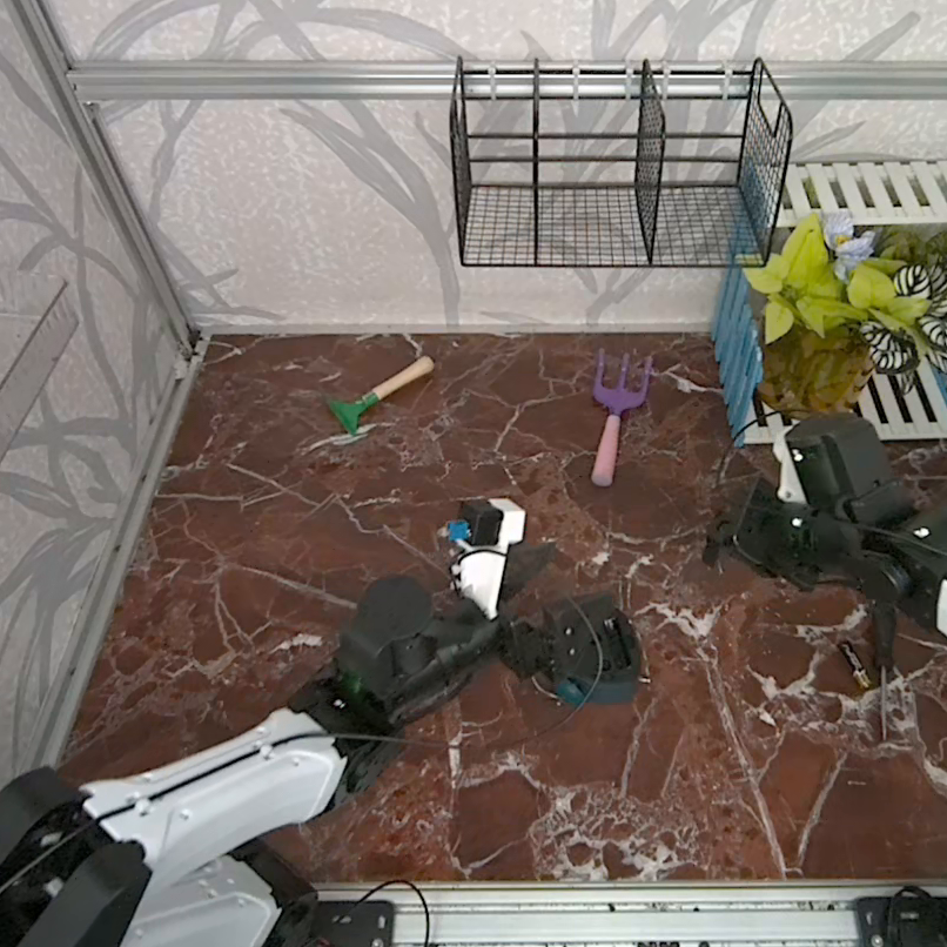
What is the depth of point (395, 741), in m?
0.651
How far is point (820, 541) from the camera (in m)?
0.677
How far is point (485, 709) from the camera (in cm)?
88.8
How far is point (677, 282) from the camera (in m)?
1.218
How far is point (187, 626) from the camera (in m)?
0.948
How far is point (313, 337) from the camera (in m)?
1.252
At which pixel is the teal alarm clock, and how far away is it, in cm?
(590, 666), 87.4 cm
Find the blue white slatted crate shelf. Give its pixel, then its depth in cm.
(908, 193), 99.0 cm
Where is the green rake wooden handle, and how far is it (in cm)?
(354, 411), 114.3 cm
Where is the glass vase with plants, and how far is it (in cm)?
(840, 300), 93.9 cm
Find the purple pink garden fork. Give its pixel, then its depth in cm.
(615, 398), 115.5 cm
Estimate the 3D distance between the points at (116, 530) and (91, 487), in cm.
6.7
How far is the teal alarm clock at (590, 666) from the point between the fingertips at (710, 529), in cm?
18.9
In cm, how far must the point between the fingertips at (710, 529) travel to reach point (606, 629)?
16.0
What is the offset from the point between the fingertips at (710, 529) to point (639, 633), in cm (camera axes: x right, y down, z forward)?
-5.8, 13.0, 11.0
